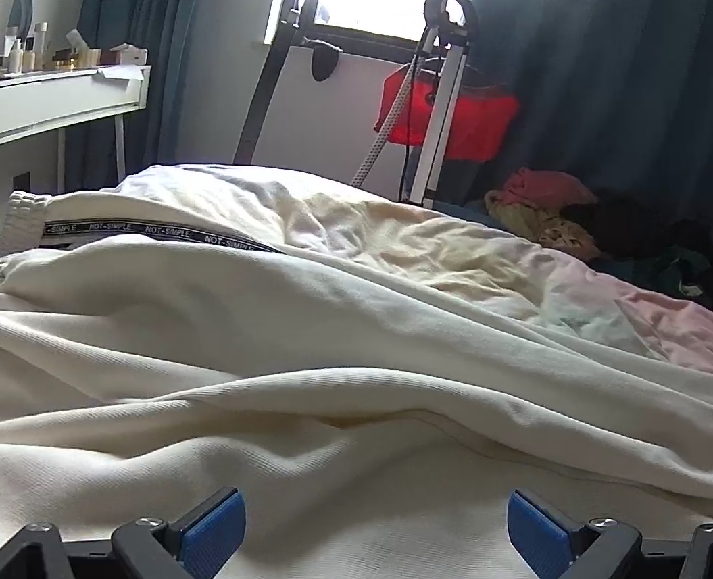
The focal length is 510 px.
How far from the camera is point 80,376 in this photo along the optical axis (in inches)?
9.06

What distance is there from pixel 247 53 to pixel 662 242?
1.517 m

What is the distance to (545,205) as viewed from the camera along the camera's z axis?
54.51 inches

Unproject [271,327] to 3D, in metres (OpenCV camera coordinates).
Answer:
(-0.051, 0.022, 0.299)

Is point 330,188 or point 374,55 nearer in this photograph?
point 330,188

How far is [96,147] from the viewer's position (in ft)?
5.530

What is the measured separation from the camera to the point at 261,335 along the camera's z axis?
297mm

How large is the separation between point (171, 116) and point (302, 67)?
0.502m

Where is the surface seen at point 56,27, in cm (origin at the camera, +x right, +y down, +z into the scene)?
(-109.1, -101.7, 143.5)

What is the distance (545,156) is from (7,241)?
1552mm

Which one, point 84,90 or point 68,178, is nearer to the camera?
point 84,90

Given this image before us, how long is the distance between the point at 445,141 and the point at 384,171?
233mm

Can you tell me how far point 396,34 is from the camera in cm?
167.5

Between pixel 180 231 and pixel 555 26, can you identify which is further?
pixel 555 26

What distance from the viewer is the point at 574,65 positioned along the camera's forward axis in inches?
55.68

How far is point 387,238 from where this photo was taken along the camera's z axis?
0.574m

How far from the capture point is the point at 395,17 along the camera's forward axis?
1.654 metres
